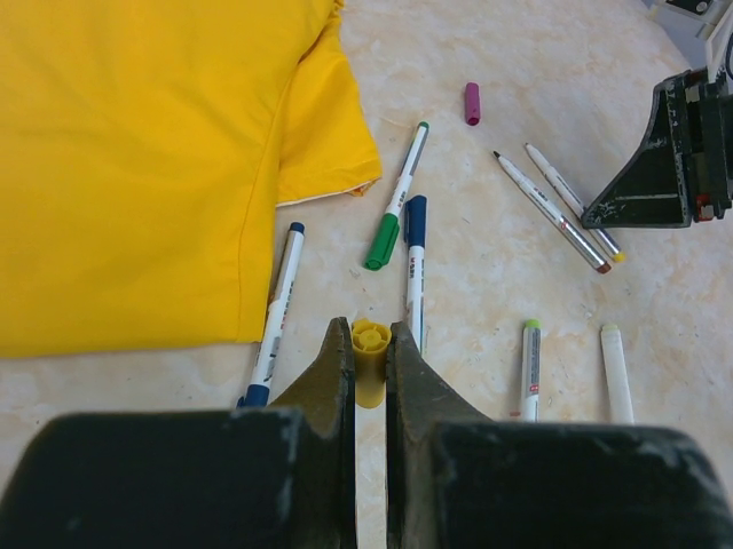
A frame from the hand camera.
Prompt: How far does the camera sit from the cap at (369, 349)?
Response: around 11.7 centimetres

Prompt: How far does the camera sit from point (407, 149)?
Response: around 34.3 centimetres

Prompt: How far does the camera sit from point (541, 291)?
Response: around 33.4 centimetres

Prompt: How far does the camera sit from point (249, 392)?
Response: around 21.9 centimetres

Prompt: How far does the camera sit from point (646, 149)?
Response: around 31.6 centimetres

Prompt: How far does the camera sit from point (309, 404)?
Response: around 8.1 centimetres

